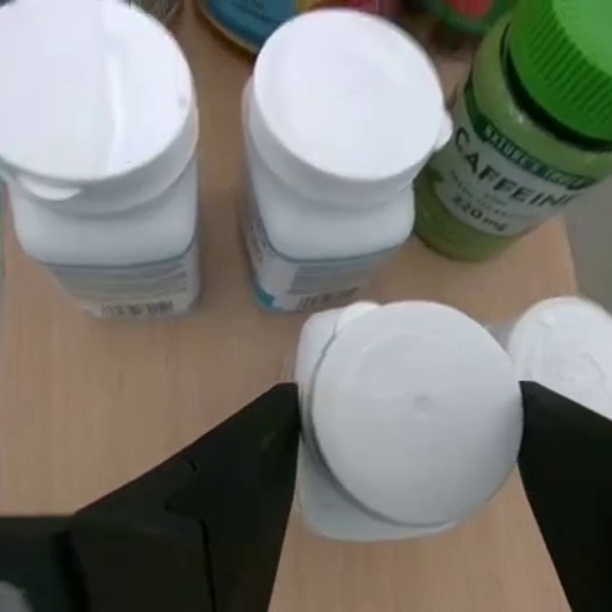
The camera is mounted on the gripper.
Question: Taking x to grow rightward, would the offset dx = x_object - x_centre for the white-capped bottle at pixel (410, 408) be positive or negative?
Answer: Positive

Question: On a mirror-reversed display of this view, which side of the white-capped bottle at pixel (410, 408) would the green bottle at pixel (551, 118) show up on, right or left?
Answer: Left

Question: If the right half of the photo were blacked out, could you still see the green bottle at pixel (551, 118)?
Answer: No

